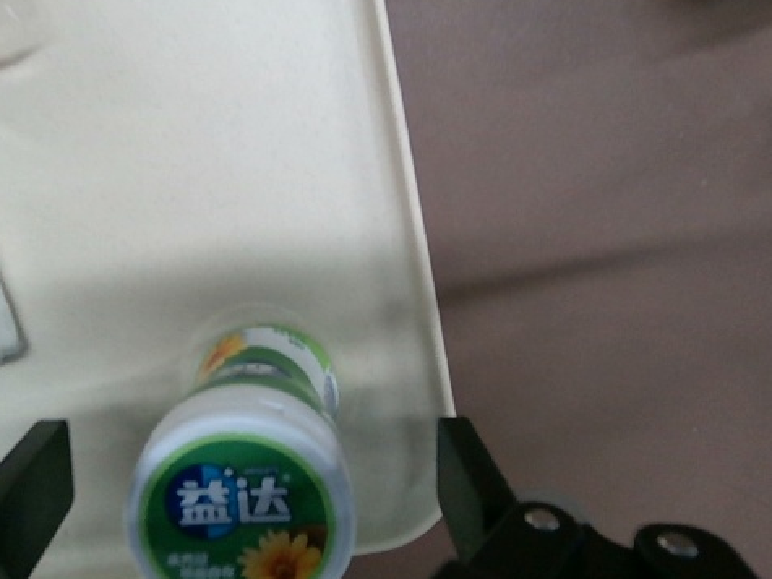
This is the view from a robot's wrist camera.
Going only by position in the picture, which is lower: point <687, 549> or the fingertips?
point <687, 549>
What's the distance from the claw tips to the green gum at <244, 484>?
1.8cm
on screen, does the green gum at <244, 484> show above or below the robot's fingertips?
below
